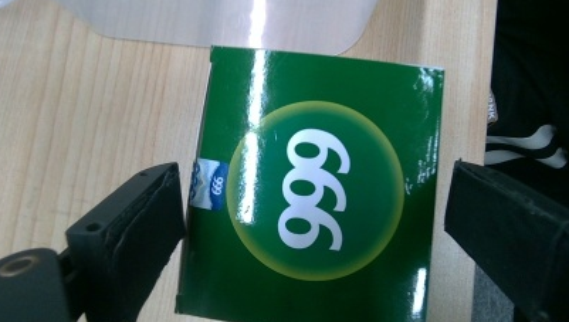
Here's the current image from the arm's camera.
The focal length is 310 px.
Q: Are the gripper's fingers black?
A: Yes, the gripper's fingers are black.
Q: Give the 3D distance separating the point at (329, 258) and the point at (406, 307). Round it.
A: about 1 inch
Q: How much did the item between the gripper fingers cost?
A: The photo doesn't show a price, so I can't tell what it cost.
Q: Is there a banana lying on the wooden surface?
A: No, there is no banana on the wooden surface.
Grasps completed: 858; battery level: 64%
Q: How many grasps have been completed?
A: 858 grasps
